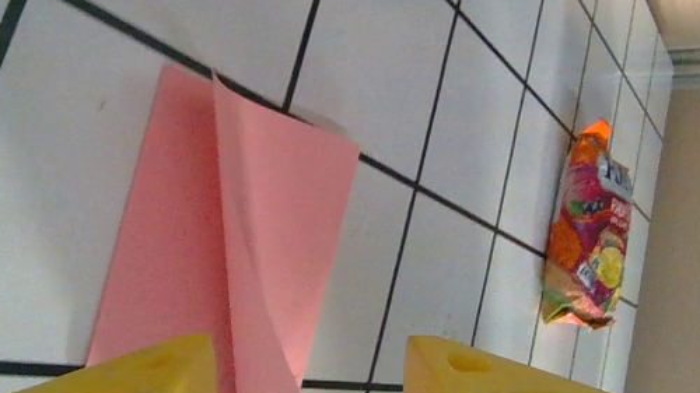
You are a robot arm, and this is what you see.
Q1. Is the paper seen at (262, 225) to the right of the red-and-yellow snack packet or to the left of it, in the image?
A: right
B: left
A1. B

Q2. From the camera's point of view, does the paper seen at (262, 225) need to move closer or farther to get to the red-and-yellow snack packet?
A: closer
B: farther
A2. B

